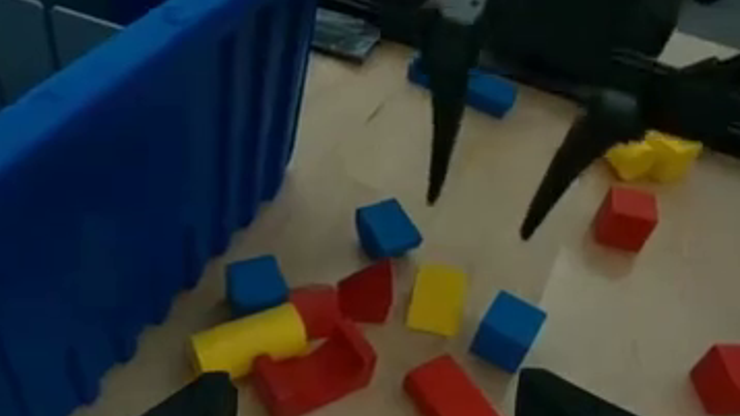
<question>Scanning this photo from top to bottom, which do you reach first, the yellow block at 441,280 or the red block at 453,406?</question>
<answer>the yellow block</answer>
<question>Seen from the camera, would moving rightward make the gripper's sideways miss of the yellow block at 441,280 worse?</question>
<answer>no</answer>
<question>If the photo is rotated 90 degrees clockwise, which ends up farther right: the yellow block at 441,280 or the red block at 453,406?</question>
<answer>the yellow block</answer>
